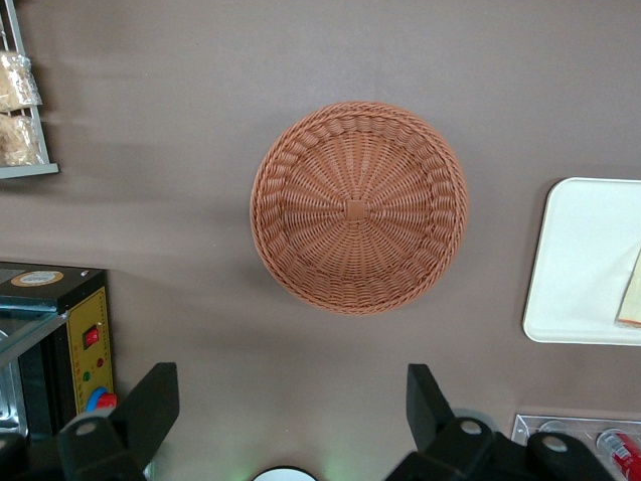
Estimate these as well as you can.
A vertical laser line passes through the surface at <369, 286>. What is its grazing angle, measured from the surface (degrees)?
44 deg.
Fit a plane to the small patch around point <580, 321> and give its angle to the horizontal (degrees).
0 deg.
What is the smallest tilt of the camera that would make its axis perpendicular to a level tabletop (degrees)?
15 deg.
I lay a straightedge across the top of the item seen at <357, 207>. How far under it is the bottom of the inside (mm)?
46 mm.
